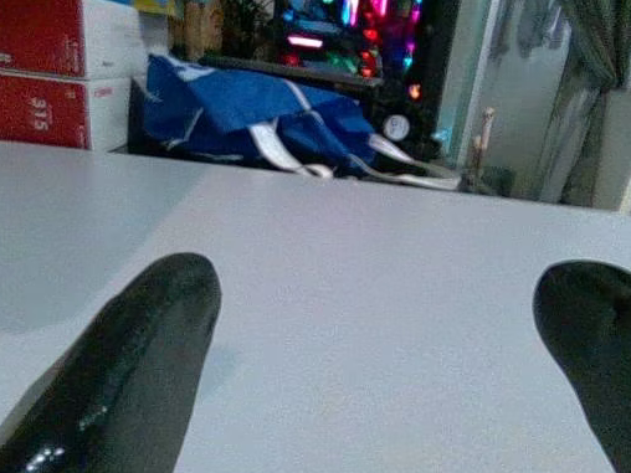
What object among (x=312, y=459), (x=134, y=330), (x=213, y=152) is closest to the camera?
(x=134, y=330)

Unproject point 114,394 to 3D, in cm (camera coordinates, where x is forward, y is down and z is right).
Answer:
(6.2, 1.9, -2.4)

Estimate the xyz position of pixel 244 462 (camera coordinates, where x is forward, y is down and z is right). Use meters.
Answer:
(0.231, 0.103, -0.032)

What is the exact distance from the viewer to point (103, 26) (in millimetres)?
740

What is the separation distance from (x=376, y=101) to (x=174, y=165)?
469 mm

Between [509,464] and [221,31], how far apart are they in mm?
1191

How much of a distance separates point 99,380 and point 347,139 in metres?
0.862

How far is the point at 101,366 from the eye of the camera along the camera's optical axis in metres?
0.064

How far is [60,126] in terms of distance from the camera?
2.384 feet

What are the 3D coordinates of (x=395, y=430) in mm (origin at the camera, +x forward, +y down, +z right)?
(261, 101, 42)

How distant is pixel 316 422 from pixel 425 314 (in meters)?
0.152

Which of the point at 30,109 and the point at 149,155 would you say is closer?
the point at 30,109

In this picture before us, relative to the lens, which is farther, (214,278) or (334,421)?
(334,421)

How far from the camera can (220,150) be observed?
2.688ft

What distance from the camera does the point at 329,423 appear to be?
0.854 feet

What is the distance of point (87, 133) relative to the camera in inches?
28.89

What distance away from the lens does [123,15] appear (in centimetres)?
80.2

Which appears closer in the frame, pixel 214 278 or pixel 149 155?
pixel 214 278

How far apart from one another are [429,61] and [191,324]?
120.4cm

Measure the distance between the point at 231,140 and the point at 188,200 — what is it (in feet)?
0.849

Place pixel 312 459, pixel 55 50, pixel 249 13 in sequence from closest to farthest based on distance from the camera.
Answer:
pixel 312 459, pixel 55 50, pixel 249 13

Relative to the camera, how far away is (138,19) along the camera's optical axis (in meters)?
0.856

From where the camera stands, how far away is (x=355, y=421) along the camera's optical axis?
264mm
